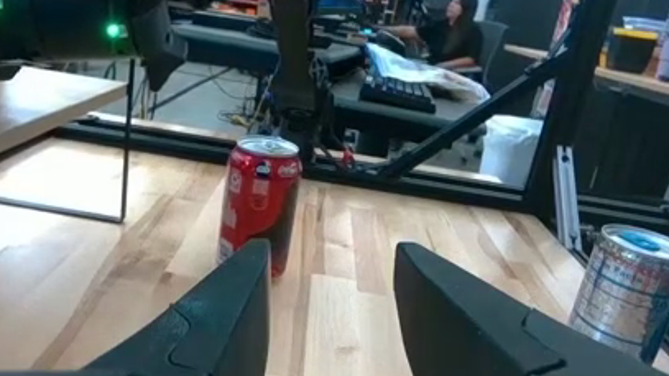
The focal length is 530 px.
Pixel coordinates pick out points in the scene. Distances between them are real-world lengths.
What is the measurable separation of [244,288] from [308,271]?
0.443 m

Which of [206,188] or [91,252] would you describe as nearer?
[91,252]

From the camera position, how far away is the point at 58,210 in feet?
1.758

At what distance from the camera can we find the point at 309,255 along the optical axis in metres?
0.551

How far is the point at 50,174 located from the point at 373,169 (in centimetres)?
44.3

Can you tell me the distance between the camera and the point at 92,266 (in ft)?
1.483

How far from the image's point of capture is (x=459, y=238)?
2.195 ft

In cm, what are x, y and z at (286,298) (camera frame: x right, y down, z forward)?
(-4.3, 9.6, 46.7)

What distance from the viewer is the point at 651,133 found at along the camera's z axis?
8.436 feet

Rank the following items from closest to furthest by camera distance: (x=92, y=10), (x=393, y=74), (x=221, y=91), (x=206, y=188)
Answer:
1. (x=92, y=10)
2. (x=206, y=188)
3. (x=393, y=74)
4. (x=221, y=91)

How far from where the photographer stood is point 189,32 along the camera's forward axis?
1121mm

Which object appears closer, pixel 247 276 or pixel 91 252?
pixel 247 276

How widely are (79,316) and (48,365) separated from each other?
5.7cm

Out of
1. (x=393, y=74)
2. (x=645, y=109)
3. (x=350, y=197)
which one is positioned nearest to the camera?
(x=350, y=197)

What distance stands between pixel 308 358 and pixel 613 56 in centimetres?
235.9

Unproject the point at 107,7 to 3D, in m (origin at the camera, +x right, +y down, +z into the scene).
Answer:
(-0.114, -0.091, 0.255)

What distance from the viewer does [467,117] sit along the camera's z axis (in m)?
0.762

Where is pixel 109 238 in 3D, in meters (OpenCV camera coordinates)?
(-0.221, 0.050, 0.505)

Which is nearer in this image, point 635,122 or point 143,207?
point 143,207

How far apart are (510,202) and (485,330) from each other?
773 mm

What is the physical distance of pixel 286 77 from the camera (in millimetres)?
683

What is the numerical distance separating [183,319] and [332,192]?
26.55 inches

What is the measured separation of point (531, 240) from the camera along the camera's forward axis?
0.708m
